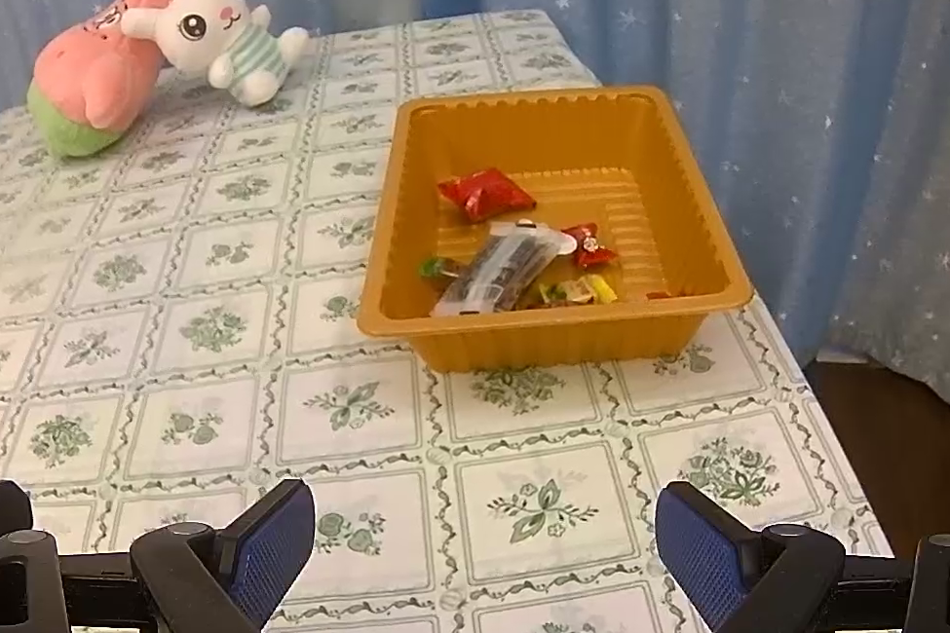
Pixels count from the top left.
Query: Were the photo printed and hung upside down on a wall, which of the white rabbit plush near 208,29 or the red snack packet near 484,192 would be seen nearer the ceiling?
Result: The red snack packet.
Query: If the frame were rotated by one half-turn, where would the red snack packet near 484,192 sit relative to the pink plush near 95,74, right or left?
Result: Left.
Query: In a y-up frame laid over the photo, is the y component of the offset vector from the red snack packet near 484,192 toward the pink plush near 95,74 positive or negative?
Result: Positive.
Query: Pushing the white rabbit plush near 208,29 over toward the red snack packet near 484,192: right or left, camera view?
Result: Right.
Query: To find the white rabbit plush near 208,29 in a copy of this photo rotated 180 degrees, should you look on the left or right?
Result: Right.
